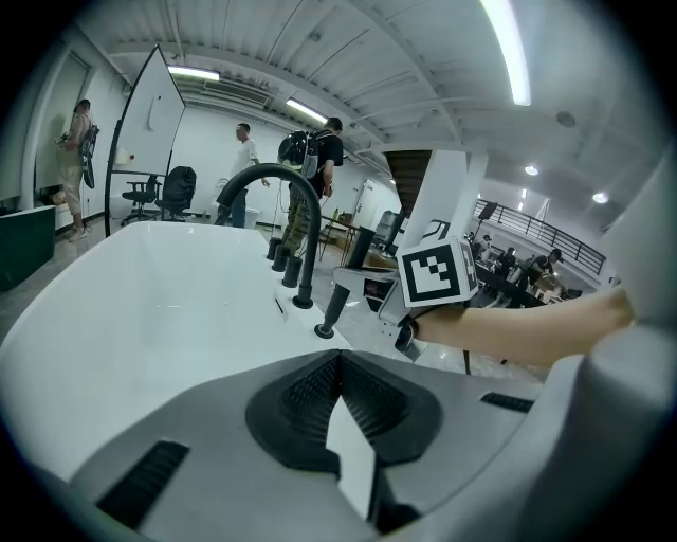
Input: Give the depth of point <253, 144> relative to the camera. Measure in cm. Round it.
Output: Depth: 191 cm.
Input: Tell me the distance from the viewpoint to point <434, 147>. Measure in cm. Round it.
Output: It's roughly 234 cm from the lens.
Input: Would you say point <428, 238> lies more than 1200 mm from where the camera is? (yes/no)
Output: Yes
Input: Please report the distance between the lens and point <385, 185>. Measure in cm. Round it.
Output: Close to 510 cm.
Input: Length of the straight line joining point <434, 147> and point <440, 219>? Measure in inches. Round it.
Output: Somewhere around 57 in.
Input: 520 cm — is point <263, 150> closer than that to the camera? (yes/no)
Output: Yes
